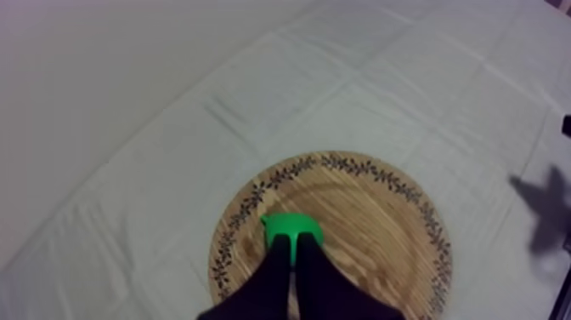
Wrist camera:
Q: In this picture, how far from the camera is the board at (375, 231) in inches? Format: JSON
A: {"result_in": 17.1}
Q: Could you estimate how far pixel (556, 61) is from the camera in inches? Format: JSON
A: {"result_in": 21.2}
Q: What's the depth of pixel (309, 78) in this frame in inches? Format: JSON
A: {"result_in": 22.8}
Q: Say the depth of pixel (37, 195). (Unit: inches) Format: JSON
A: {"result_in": 18.3}
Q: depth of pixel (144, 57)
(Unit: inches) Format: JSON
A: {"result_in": 19.7}
